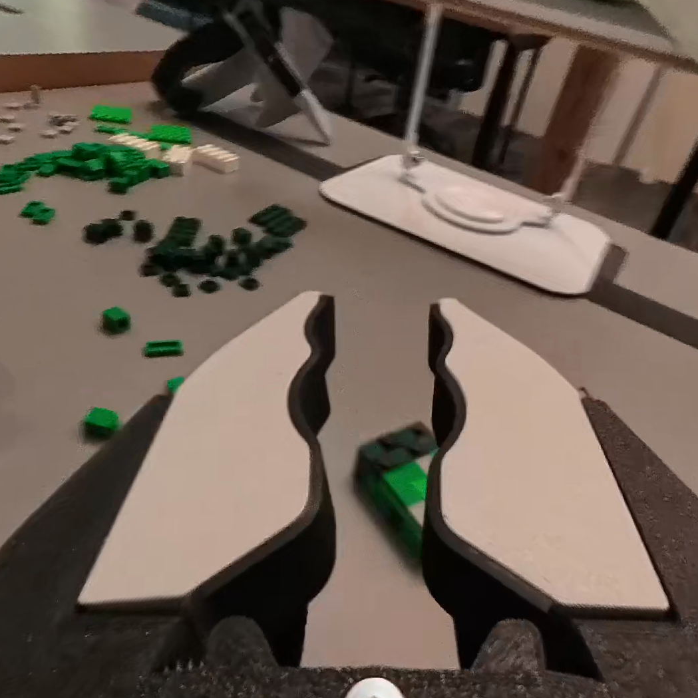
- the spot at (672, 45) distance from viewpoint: 12.7 inches
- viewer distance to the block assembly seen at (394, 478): 7.9 inches
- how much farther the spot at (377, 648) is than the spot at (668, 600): 4.2 inches
